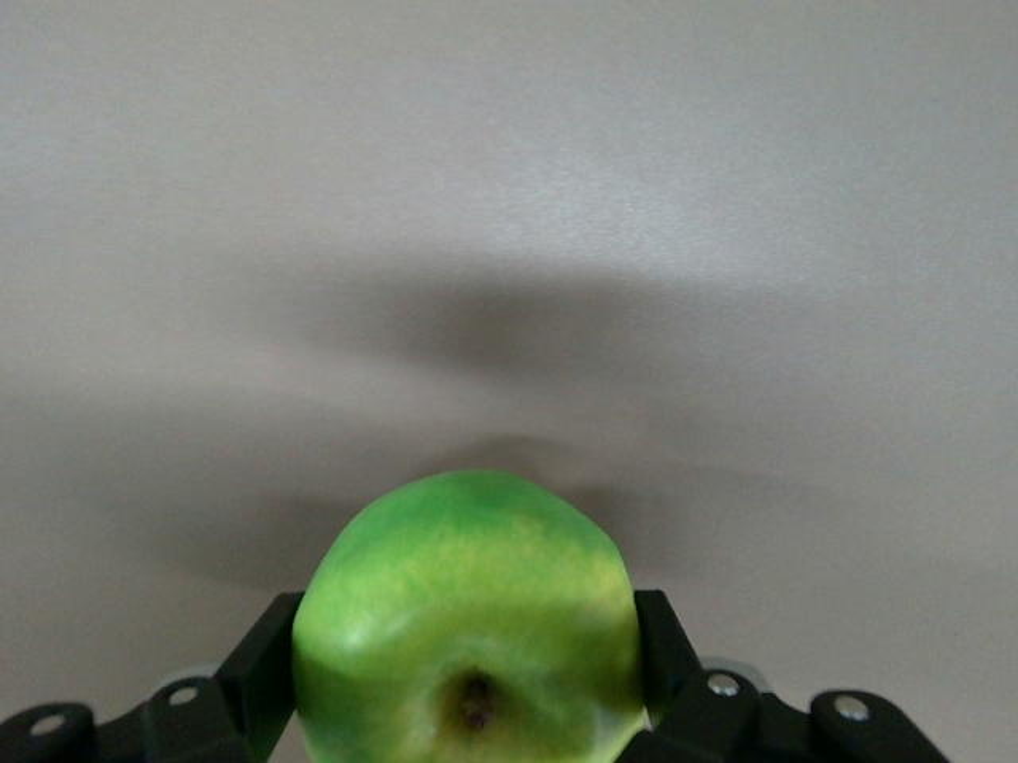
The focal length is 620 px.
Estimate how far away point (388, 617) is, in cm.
11.9
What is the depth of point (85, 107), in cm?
21.2
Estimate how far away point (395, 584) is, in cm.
12.1
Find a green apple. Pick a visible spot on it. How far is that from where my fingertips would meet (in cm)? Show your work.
Where the fingertips would meet: pixel (472, 607), depth: about 16.4 cm
Green apple: pixel (468, 631), depth: about 11.9 cm
Ahead = object depth - fingertip depth = 11.9 - 16.4 = -4.5 cm
Right of the fingertips: about 0.2 cm
Down from the fingertips: about -1.2 cm
Distance = sqrt(ahead^2 + right^2 + down^2) = sqrt((-4.5)^2 + 0.2^2 + (-1.2)^2) = 4.7 cm
